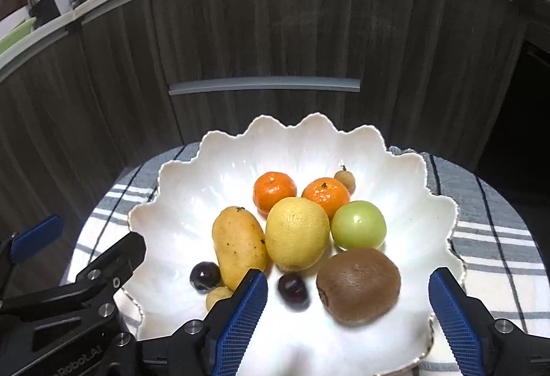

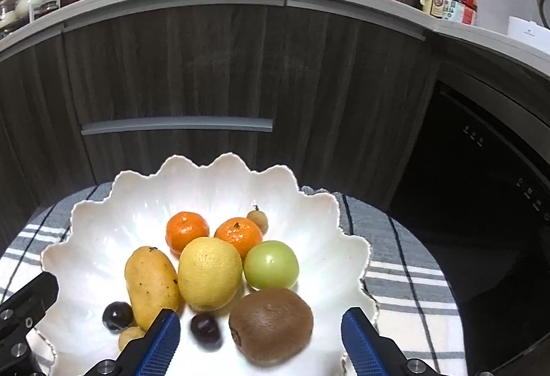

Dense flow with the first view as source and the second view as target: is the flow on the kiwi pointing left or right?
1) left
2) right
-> 1
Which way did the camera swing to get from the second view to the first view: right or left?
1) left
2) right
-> 1
